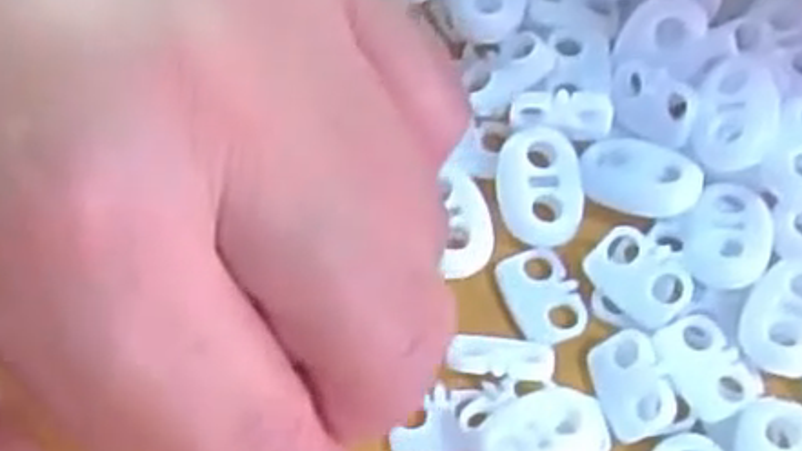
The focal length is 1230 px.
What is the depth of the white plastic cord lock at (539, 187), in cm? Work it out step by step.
Edges: (539, 126), (539, 247)
Real size ≈ 2.2 cm
Apparent size = 247 − 126 = 121 px
Depth = focal length × real size / apparent size = 1230 × 2.2 / 121 = 22.4 cm
